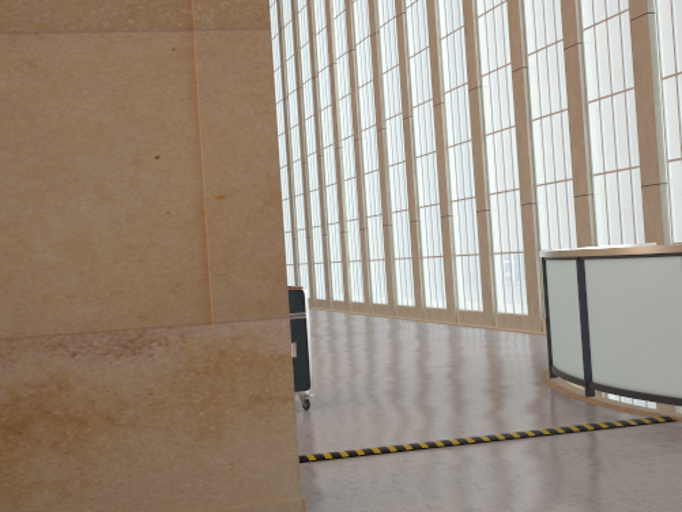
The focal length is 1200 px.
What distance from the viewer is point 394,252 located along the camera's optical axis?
43.5 metres

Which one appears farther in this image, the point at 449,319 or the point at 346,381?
the point at 449,319

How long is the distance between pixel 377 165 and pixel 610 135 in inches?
744

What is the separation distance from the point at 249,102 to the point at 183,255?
118 cm

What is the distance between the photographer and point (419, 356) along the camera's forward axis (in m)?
21.7

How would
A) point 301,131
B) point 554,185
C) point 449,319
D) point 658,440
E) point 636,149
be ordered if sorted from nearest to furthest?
point 658,440
point 636,149
point 554,185
point 449,319
point 301,131

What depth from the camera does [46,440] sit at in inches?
322

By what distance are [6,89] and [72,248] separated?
3.82 feet

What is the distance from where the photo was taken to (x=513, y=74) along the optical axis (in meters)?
31.4

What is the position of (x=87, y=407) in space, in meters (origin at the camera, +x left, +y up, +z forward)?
(1.72, -1.03, 8.26)

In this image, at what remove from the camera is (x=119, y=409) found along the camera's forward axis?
8.31 metres

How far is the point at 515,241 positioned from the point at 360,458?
21.9m

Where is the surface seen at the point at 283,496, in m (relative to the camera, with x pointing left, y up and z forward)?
(0.40, -1.70, 8.57)

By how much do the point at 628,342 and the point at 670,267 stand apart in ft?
3.97

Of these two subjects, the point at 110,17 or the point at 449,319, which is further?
the point at 449,319

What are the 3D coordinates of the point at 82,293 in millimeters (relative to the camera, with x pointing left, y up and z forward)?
(1768, -255, 8294)

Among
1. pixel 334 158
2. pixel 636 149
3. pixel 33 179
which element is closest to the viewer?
pixel 33 179

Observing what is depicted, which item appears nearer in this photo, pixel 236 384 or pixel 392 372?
pixel 236 384

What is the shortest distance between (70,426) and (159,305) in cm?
101

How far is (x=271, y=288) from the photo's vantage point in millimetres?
8577

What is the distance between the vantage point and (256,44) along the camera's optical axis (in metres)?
8.58

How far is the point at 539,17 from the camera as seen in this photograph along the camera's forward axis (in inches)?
1178

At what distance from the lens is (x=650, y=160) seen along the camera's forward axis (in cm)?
2469
